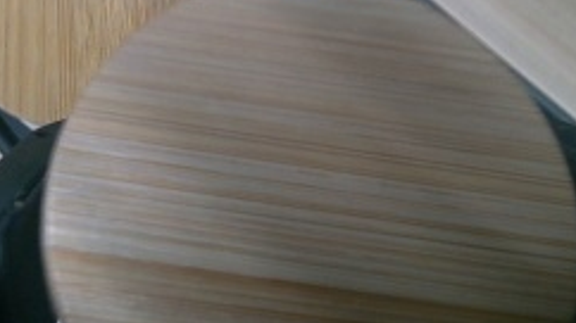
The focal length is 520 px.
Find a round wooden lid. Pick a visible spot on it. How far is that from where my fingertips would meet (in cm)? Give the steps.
Where the fingertips would meet: at (292, 134), depth ≈ 11.2 cm
Round wooden lid: at (312, 231), depth ≈ 6.8 cm
Ahead = object depth − fingertip depth = 6.8 − 11.2 = -4.4 cm
Right of the fingertips ≈ -0.1 cm
Down from the fingertips ≈ 1.0 cm
Distance = √(ahead² + right² + down²) = √((-4.4)² + (-0.1)² + 1.0²) = 4.5 cm
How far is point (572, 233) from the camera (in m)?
0.07
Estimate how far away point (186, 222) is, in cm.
6.7
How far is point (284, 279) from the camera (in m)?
0.07
